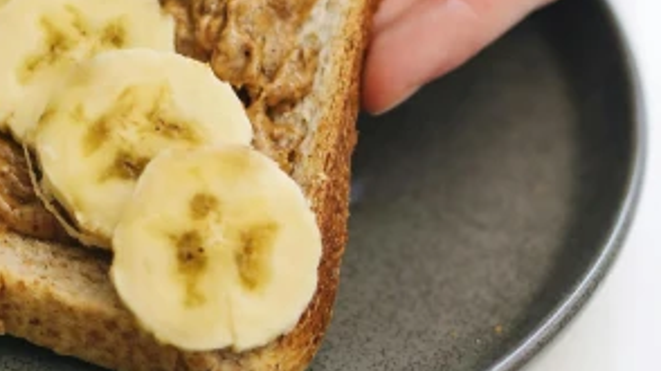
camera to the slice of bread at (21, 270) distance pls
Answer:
40.8 centimeters
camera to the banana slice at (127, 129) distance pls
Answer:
40.9 centimeters
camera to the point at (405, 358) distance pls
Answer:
41.1 centimeters
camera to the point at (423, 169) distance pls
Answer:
45.9 centimeters
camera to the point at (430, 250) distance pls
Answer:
43.8 centimeters
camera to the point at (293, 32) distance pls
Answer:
45.1 centimeters
